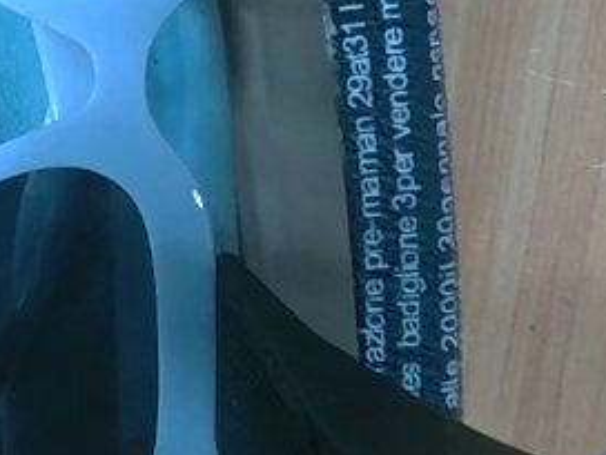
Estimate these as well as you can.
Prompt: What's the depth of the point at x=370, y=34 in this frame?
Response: 106 mm

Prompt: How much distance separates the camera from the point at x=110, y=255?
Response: 134 mm

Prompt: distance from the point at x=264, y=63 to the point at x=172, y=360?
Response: 44 mm

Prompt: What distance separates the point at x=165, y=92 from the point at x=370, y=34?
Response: 38 mm

